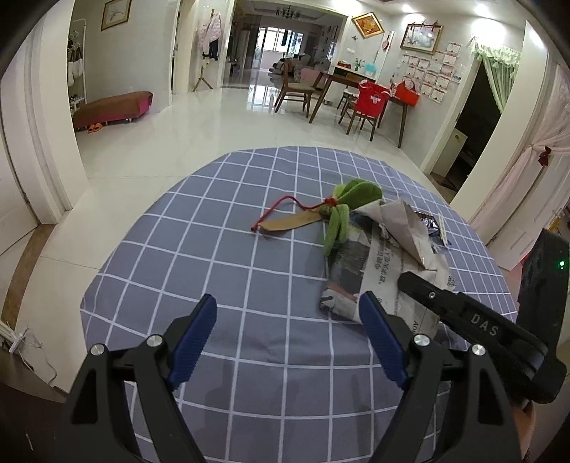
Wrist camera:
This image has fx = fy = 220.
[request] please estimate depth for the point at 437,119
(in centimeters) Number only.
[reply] 192.6
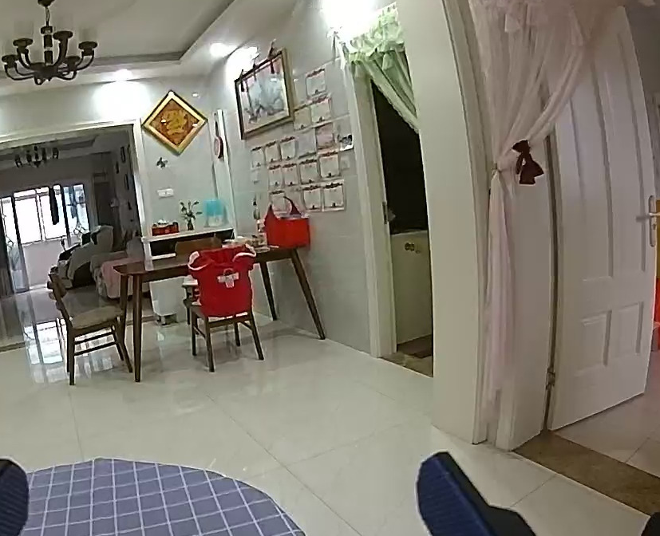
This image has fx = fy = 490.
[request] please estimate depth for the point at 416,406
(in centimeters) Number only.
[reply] 238.6
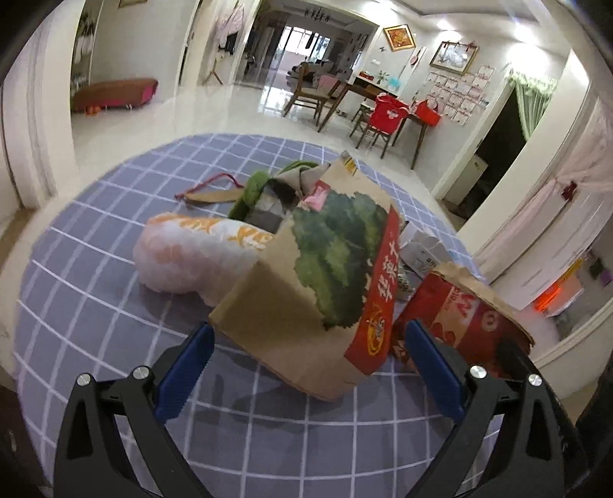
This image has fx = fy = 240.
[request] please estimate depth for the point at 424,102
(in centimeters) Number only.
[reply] 234.1
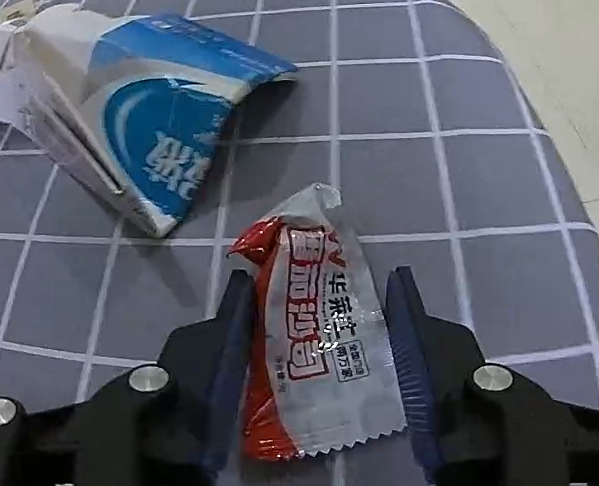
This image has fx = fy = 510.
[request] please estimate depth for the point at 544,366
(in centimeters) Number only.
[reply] 10.7
